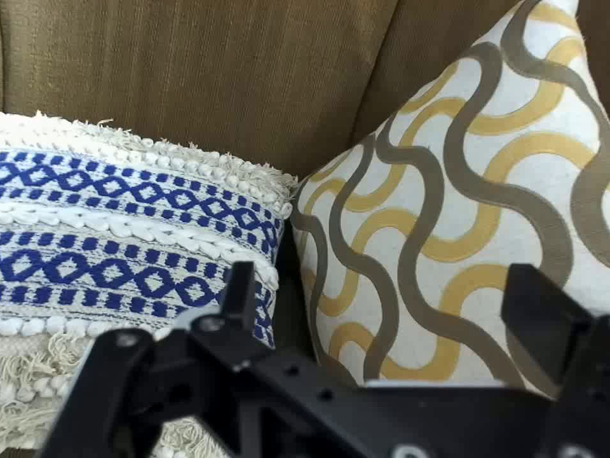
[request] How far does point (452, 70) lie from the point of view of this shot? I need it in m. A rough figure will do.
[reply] Approximately 0.52 m.
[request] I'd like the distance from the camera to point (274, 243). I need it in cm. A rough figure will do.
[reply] 60 cm, roughly.
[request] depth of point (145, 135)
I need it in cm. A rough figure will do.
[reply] Point (145, 135) sits about 70 cm away.
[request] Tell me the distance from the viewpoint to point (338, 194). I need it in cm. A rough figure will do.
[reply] It's roughly 58 cm from the lens.
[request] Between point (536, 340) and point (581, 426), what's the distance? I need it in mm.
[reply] About 68 mm, straight-line.
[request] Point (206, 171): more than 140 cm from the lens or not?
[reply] No.
